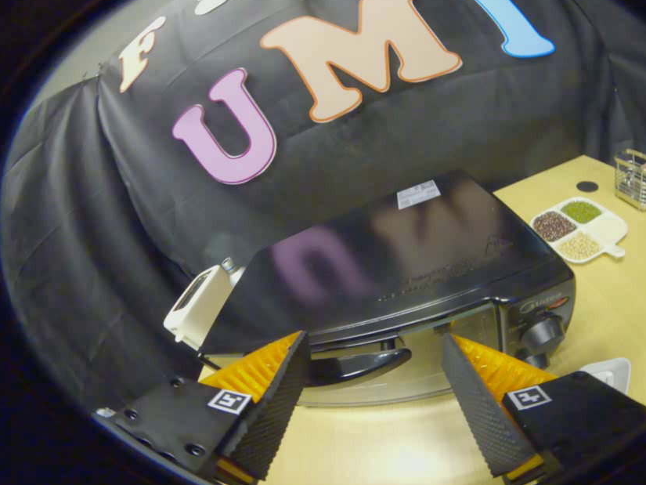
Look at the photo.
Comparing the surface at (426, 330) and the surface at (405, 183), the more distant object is the surface at (405, 183).
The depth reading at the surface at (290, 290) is 24 centimeters.
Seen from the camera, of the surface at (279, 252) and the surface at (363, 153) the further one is the surface at (363, 153).
